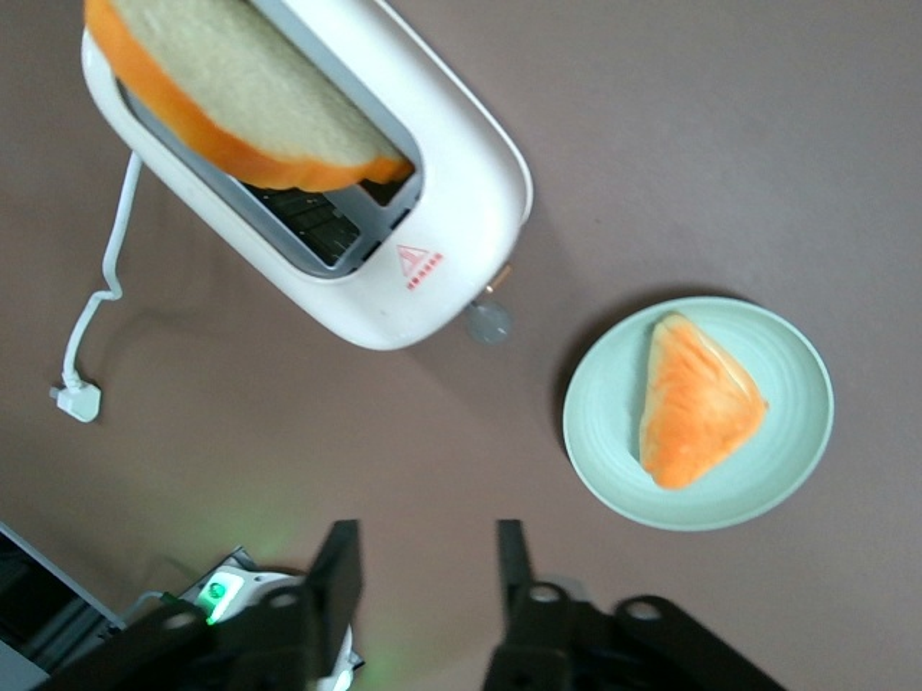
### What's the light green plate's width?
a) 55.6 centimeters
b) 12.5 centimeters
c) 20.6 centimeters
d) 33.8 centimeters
c)

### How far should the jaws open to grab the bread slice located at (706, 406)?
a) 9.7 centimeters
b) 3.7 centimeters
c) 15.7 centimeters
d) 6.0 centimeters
a)

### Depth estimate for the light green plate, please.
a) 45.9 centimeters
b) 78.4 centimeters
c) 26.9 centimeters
a)

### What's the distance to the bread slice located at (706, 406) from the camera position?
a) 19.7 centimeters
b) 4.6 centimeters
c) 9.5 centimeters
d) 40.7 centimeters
d)

